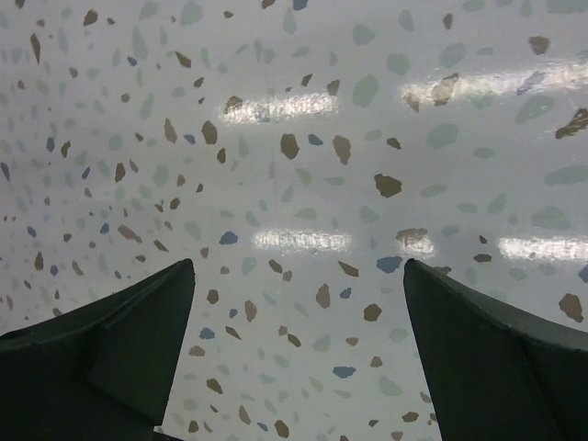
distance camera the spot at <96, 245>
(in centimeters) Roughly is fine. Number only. 38
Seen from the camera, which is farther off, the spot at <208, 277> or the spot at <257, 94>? spot at <208, 277>
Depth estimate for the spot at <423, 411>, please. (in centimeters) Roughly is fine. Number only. 28
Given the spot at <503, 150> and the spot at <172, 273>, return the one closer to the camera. spot at <172, 273>
